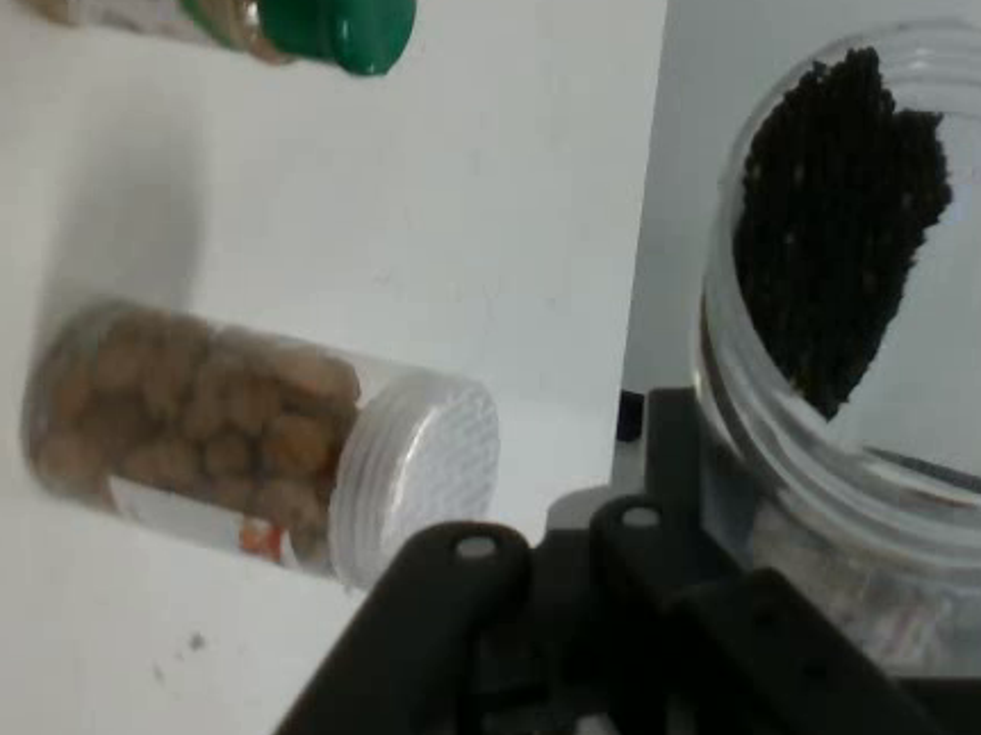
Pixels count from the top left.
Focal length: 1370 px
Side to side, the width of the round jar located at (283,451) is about 6.1 cm.
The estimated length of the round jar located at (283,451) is 13.2 cm.
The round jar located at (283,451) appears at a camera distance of 37.1 cm.
